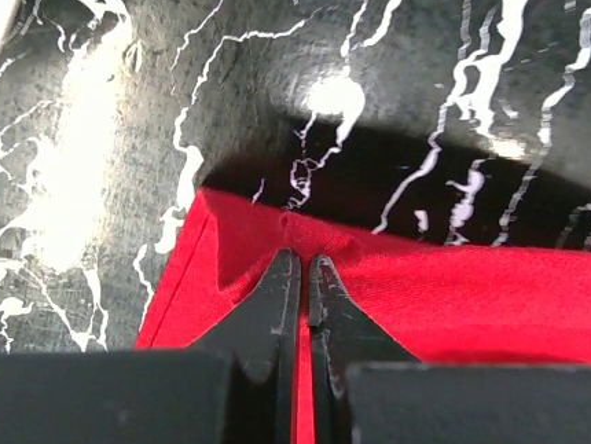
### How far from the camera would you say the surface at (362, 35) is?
215 mm

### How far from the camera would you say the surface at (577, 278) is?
217 mm

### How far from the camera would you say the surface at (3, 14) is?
120 mm

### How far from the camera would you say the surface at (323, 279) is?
119 mm

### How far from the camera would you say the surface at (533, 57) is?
226 mm

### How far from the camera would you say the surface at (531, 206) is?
256 mm

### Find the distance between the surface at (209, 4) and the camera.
204 mm

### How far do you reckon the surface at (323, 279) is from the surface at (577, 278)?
148 mm

